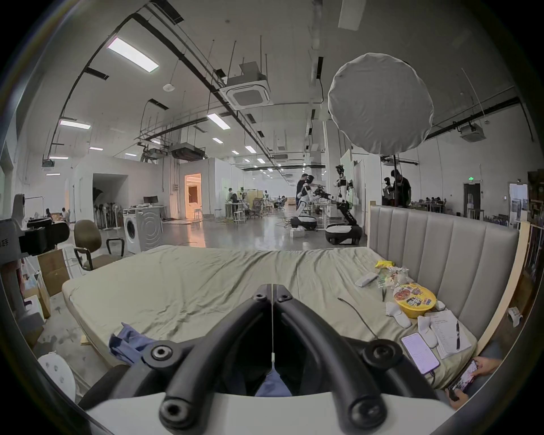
Query: Is the point at [194, 172] more in the foreground than the point at [327, 188]? (Y/N)
Result: N.
Query: Who is nearer to the camera, the point at [393, 208] or the point at [378, 142]? Answer in a sentence.
Result: I'd say the point at [393, 208].
Query: Tell me the distance from the camera to the point at [381, 152]. Give it in centimeters. Answer in a sentence.
Result: I'd estimate 108.0 cm.
Query: The point at [382, 183] or the point at [374, 139], which one's closer? Answer in a sentence.
Result: That would be the point at [374, 139].
